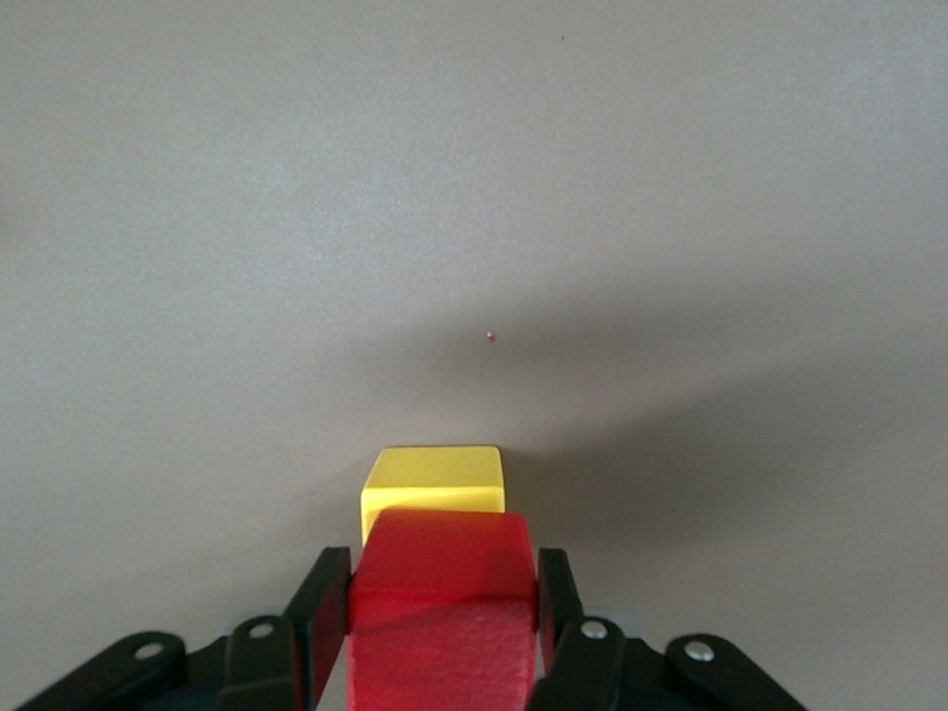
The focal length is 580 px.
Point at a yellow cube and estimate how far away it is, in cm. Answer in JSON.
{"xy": [434, 479], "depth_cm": 20.4}
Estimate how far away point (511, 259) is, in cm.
23.0
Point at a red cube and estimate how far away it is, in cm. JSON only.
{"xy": [445, 608], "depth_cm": 14.5}
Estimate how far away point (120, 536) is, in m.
0.244
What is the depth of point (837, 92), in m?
0.222
